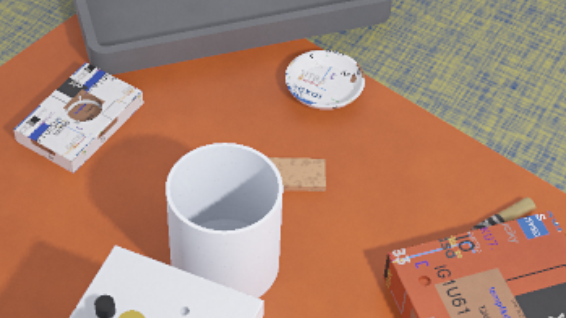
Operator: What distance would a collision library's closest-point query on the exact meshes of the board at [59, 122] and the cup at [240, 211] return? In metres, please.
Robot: 0.09 meters.
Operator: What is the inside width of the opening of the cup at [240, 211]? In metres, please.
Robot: 0.06 meters.
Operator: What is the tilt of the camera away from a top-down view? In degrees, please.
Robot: 40 deg.
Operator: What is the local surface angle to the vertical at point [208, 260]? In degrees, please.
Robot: 0 deg.
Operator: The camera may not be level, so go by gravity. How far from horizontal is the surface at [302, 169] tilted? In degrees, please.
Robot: 0 deg.
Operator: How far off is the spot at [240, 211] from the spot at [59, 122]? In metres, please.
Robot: 0.14 meters.
